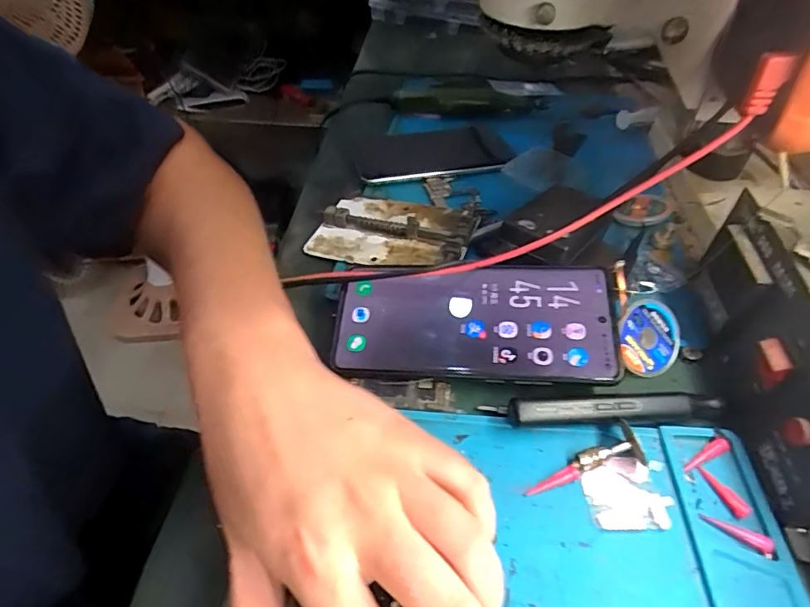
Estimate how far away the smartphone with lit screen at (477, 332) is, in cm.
29.5
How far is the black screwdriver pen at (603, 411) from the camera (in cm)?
26.6
